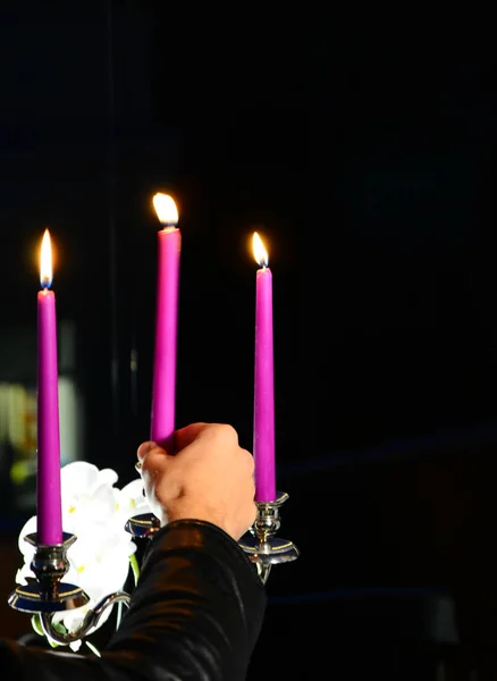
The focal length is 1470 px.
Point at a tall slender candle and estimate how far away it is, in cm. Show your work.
Pixel: (48, 411)
Edge pixels: (45, 229), (50, 543)
Span in the image = sqrt((50 - 45)**2 + (543 - 229)**2) = 314 px
Actual span ~ 27.5 cm
Distance from the camera = focal length * actual span / span in the image = 1470 * 27.5 / 314 = 128.7 cm
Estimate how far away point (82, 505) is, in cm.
171.7
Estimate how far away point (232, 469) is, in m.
1.448
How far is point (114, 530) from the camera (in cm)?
171.6
